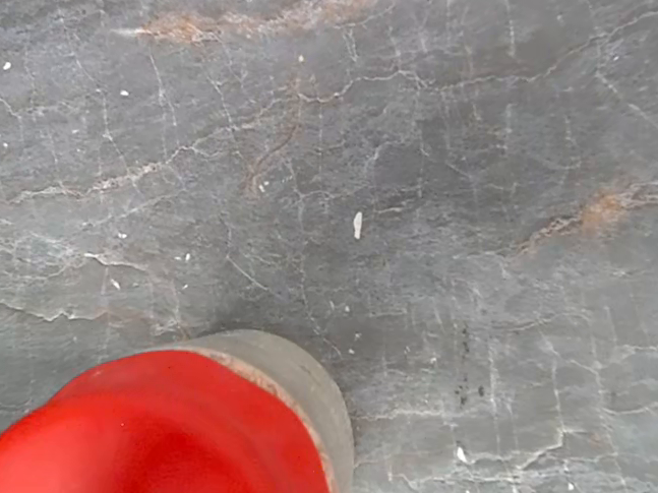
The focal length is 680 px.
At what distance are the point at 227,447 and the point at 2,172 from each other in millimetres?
184

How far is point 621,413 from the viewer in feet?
0.766

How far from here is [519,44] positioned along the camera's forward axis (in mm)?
244

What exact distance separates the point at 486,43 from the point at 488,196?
52 mm

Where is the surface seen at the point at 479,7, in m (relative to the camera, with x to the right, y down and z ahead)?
(0.054, -0.080, 0.246)

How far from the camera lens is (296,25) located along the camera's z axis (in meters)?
0.250

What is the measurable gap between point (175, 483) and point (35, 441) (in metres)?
0.025

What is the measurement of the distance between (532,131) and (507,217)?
0.097 feet

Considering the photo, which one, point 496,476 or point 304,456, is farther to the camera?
point 496,476

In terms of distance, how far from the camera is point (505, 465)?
0.771ft

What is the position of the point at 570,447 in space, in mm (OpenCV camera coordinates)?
(82, 64, 234)

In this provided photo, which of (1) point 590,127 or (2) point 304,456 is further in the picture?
(1) point 590,127

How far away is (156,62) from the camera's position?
25.2 cm

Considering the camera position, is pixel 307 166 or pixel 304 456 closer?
pixel 304 456

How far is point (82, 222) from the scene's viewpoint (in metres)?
0.250

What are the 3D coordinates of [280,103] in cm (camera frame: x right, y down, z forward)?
(-1.8, -4.9, 24.8)

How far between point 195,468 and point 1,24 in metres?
0.211

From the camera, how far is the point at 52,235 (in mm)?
251

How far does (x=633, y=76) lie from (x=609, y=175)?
34 mm

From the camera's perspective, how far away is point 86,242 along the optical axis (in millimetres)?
250

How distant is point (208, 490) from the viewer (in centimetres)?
11.1
